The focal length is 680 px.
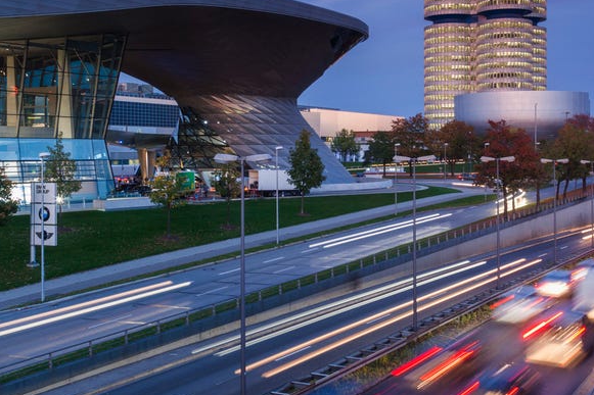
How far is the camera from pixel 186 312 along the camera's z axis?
3036 centimetres

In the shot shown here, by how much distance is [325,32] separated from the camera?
78553 millimetres

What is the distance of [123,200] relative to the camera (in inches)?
2462

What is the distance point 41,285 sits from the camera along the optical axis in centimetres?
3604

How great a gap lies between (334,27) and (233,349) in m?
58.4

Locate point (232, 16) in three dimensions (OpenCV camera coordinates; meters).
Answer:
(-6.49, -18.30, 67.67)

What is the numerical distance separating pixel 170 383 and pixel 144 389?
872 millimetres

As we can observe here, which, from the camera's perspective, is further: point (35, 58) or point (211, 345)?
point (35, 58)

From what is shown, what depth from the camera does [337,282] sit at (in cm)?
3728

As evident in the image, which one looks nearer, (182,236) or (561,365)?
(561,365)

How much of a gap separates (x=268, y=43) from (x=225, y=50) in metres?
4.92

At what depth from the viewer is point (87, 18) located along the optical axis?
5924cm

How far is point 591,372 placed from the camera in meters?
22.2

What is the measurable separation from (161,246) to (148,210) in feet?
42.0

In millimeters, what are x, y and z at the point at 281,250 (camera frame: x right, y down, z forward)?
(-1061, 3674, 47983)

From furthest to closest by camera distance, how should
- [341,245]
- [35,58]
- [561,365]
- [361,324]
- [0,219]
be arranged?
[35,58] → [341,245] → [0,219] → [361,324] → [561,365]

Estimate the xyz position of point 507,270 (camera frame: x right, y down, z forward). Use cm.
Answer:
(1350, 467, 4381)

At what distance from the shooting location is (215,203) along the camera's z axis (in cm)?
6659

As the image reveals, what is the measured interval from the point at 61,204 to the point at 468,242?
33.6m

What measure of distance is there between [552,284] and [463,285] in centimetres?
624

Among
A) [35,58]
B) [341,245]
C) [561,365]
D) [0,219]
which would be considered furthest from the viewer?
[35,58]

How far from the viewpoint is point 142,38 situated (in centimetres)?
7028

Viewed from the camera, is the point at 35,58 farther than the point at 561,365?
Yes
